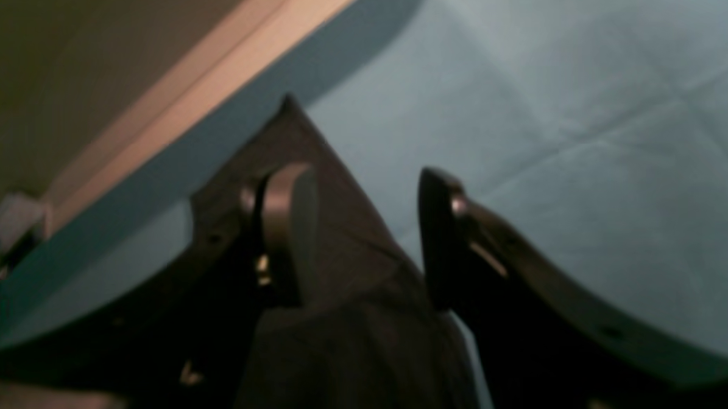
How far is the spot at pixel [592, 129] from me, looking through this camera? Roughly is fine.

21 centimetres

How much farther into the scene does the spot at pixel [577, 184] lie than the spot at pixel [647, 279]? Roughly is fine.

3 centimetres

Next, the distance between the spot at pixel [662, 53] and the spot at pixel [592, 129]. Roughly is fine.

7 centimetres

